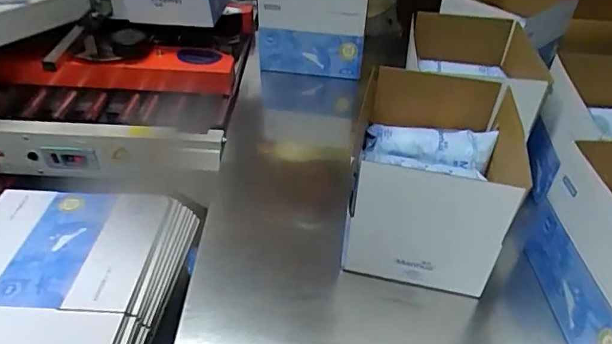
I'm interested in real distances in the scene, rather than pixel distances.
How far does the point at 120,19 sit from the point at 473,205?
778mm

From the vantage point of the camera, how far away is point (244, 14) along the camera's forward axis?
115.5 centimetres

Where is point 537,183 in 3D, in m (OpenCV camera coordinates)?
(0.384, 0.020, 0.781)

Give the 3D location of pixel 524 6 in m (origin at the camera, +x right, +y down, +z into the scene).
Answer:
(0.533, -0.405, 1.138)

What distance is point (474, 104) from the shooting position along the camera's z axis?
735mm

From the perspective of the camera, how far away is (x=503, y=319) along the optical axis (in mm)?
784

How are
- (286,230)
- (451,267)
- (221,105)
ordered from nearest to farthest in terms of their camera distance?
(451,267) → (221,105) → (286,230)

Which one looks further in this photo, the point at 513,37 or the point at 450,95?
the point at 513,37

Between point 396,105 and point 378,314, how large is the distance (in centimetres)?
32.7

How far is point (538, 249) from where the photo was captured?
669 mm

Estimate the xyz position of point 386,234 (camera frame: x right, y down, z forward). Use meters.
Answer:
(0.108, 0.083, 0.628)

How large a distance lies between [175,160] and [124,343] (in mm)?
397

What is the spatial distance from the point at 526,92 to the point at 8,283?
0.81 metres

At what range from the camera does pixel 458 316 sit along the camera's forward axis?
26.58 inches

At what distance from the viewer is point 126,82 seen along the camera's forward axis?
99.2 centimetres

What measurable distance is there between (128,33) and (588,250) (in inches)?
34.31

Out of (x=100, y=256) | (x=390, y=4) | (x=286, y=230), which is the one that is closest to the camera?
(x=100, y=256)

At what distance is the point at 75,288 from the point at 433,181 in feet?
1.72

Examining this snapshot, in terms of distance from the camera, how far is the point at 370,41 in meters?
1.32

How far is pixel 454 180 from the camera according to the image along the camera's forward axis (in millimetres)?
543

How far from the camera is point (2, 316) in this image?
26.07 inches

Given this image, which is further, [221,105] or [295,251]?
[295,251]

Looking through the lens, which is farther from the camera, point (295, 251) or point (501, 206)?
point (295, 251)
